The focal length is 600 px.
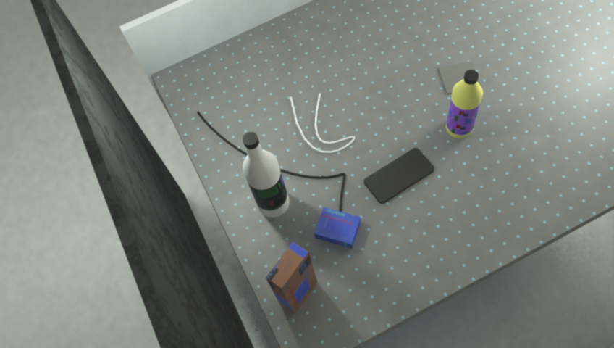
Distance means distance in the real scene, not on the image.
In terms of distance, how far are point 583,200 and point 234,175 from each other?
814 mm

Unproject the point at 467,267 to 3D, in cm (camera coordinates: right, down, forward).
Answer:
(35.0, 20.5, 130.8)

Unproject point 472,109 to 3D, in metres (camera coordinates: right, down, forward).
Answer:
(0.372, -0.144, 1.347)

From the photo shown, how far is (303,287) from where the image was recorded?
1247 millimetres

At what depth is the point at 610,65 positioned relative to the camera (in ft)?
4.940

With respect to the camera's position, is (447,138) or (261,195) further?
(447,138)

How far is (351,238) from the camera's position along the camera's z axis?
4.389 ft

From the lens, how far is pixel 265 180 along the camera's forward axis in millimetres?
1244

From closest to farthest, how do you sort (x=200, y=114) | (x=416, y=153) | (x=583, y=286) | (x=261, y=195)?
1. (x=261, y=195)
2. (x=416, y=153)
3. (x=200, y=114)
4. (x=583, y=286)

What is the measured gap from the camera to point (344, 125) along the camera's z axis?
59.26 inches

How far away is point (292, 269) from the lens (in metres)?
1.141

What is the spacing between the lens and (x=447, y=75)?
153.8 cm

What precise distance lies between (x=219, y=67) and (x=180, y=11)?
18.6cm

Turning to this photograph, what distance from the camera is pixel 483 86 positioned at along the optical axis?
4.973 ft

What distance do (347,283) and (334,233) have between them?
114 mm

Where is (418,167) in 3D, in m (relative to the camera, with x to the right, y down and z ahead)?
(0.264, -0.016, 1.423)

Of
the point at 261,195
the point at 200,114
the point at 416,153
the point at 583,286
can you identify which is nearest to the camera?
the point at 261,195

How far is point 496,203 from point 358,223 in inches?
12.56

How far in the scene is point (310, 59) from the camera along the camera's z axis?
5.287 feet

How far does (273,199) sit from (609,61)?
92.2cm

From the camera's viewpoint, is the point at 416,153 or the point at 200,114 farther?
the point at 200,114

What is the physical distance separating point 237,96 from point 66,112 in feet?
3.995

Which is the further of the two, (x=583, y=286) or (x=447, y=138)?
(x=583, y=286)
